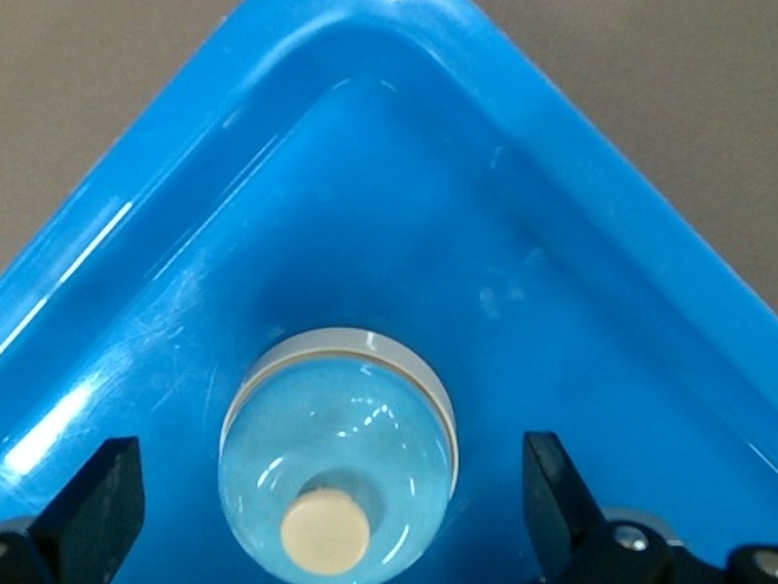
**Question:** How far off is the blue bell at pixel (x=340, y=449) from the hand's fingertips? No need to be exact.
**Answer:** Approximately 36 millimetres.

